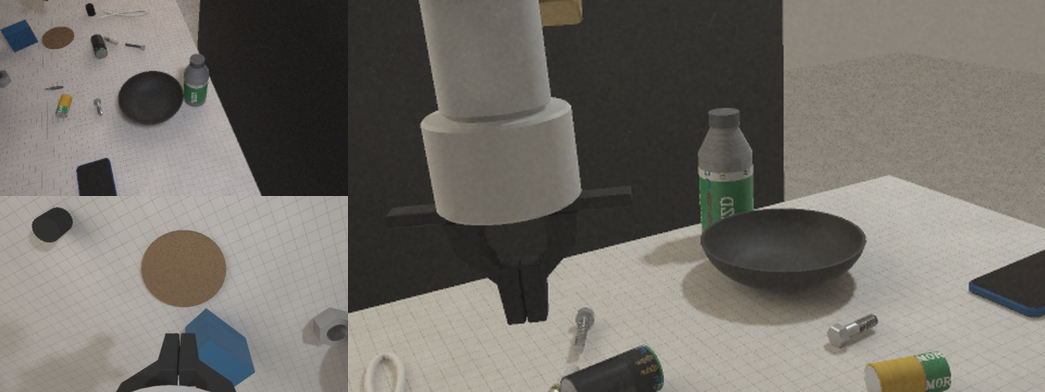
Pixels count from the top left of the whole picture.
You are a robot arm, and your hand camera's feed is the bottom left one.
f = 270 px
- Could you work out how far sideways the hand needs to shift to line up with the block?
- right by 36mm
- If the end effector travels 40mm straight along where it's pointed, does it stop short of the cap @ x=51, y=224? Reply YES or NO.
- YES
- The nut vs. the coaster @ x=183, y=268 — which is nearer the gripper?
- the coaster
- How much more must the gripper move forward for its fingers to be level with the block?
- around 80mm
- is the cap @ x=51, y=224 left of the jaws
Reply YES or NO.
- YES
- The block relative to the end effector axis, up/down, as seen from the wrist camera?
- down by 78mm
